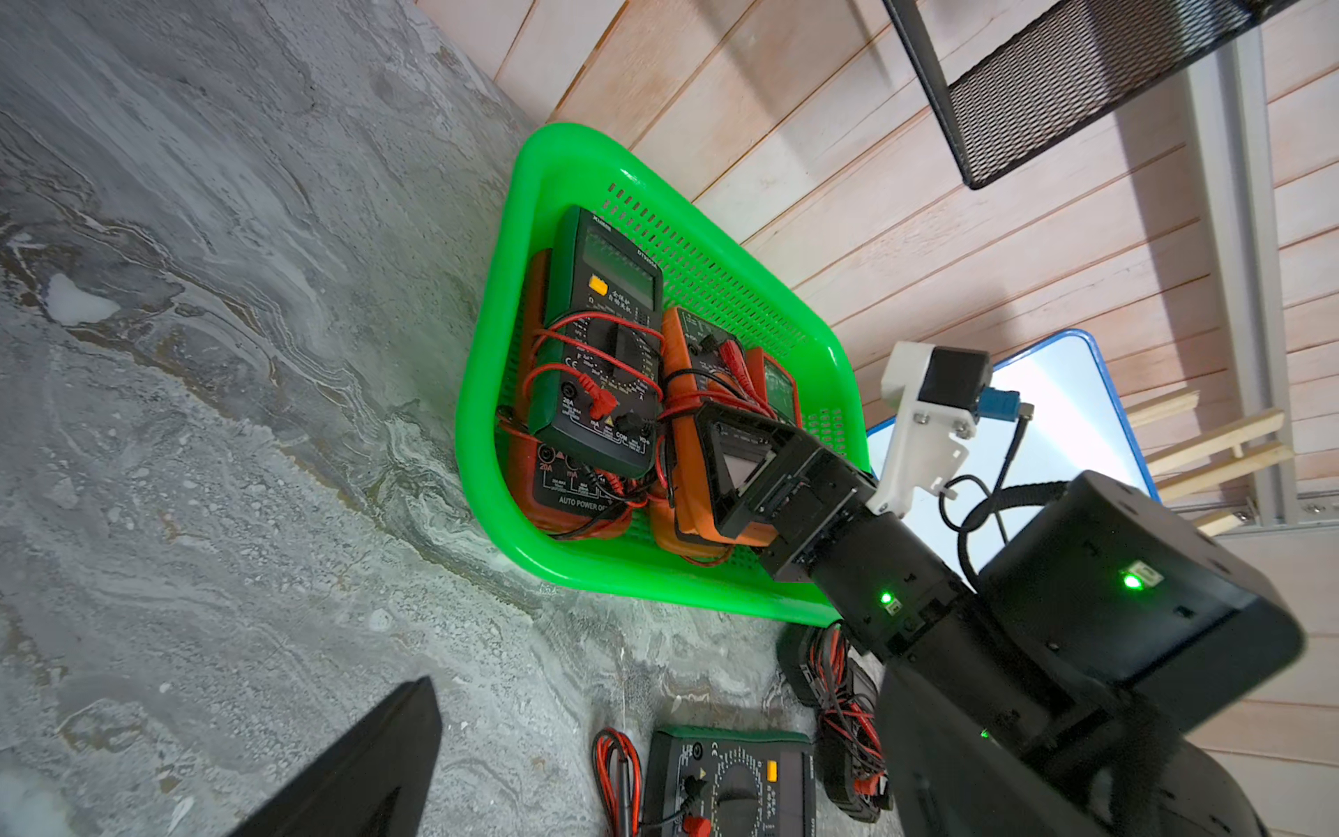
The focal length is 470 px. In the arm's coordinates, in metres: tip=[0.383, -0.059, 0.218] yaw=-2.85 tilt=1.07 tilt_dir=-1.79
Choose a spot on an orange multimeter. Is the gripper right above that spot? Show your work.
Orange multimeter: pixel (774, 381)
Spot straight below the gripper: (387, 665)
Gap right in the image: about 0.267 m
Gap up in the image: about 0.218 m
Image right, in the arm's axes = (cos(yaw), sin(yaw)) = (cos(-2.85), sin(-2.85)) = (-0.958, -0.287)
Image up, in the arm's axes = (-sin(yaw), cos(yaw)) = (0.287, -0.958)
Move = gap right * image right + gap up * image up = 0.267 * (-0.958, -0.287) + 0.218 * (0.287, -0.958) = (-0.193, -0.285) m
New position = tip + move = (0.383, -0.059) + (-0.193, -0.285) = (0.190, -0.344) m
Distance to move = sqrt((-0.193)^2 + (-0.285)^2) = 0.344 m
Lined up (within 0.02 m)? 0.344 >= 0.02, so no
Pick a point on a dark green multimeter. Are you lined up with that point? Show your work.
Dark green multimeter: pixel (607, 277)
Spot straight below the gripper: (387, 665)
Gap right in the image: about 0.066 m
Gap up in the image: about 0.212 m
Image right, in the arm's axes = (cos(yaw), sin(yaw)) = (cos(-2.85), sin(-2.85)) = (-0.958, -0.287)
Image up, in the arm's axes = (-sin(yaw), cos(yaw)) = (0.287, -0.958)
Move = gap right * image right + gap up * image up = 0.066 * (-0.958, -0.287) + 0.212 * (0.287, -0.958) = (-0.002, -0.222) m
New position = tip + move = (0.383, -0.059) + (-0.002, -0.222) = (0.381, -0.281) m
Distance to move = sqrt((-0.002)^2 + (-0.222)^2) = 0.222 m
Lined up (within 0.02 m)? 0.222 >= 0.02, so no
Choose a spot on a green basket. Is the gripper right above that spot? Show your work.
Green basket: pixel (574, 167)
Spot straight below the gripper: (387, 665)
Gap right in the image: about 0.030 m
Gap up in the image: about 0.269 m
Image right, in the arm's axes = (cos(yaw), sin(yaw)) = (cos(-2.85), sin(-2.85)) = (-0.958, -0.287)
Image up, in the arm's axes = (-sin(yaw), cos(yaw)) = (0.287, -0.958)
Move = gap right * image right + gap up * image up = 0.030 * (-0.958, -0.287) + 0.269 * (0.287, -0.958) = (0.048, -0.266) m
New position = tip + move = (0.383, -0.059) + (0.048, -0.266) = (0.431, -0.325) m
Distance to move = sqrt(0.048^2 + (-0.266)^2) = 0.270 m
Lined up (within 0.02 m)? 0.270 >= 0.02, so no
